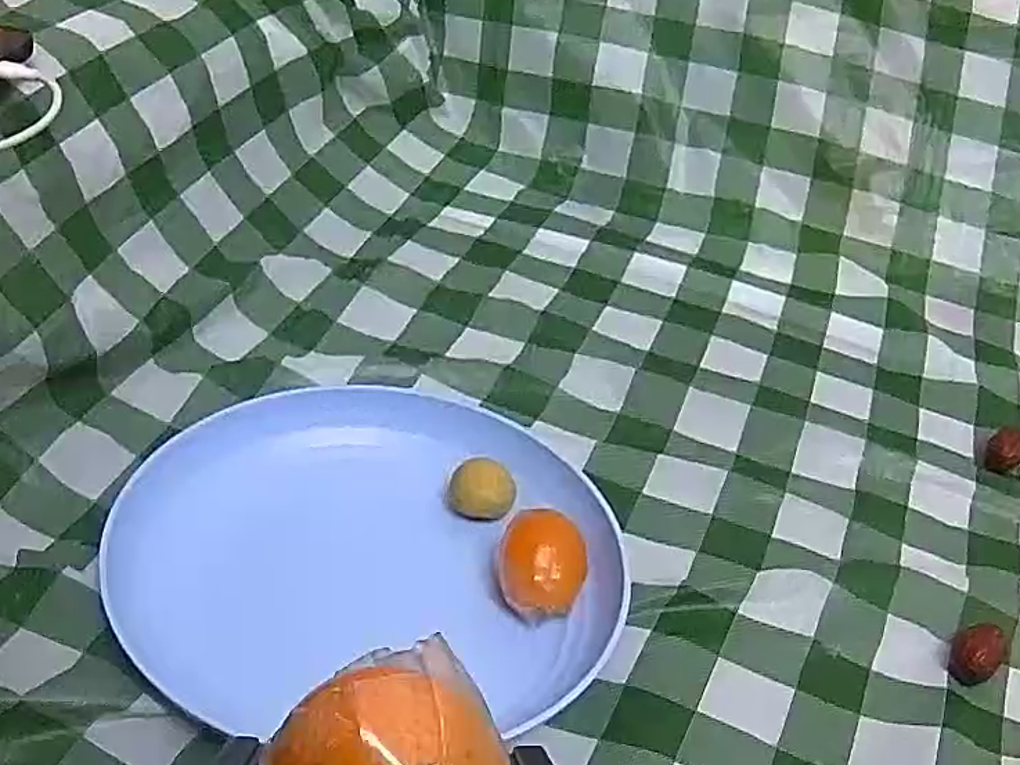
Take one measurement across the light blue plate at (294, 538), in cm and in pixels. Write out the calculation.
Real span: about 20.1 cm
Edges: (100, 562), (626, 562)
Span in the image = 626 - 100 = 526 px
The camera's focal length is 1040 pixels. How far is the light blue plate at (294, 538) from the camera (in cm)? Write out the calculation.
Distance from the camera = focal length * real span / span in the image = 1040 * 20.1 / 526 = 39.7 cm
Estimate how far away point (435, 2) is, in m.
0.67
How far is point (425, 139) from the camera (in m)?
0.68
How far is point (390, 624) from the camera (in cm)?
39.1
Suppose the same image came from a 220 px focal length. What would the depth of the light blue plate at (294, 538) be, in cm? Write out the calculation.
Distance from the camera = focal length * real span / span in the image = 220 * 20.1 / 526 = 8.4 cm
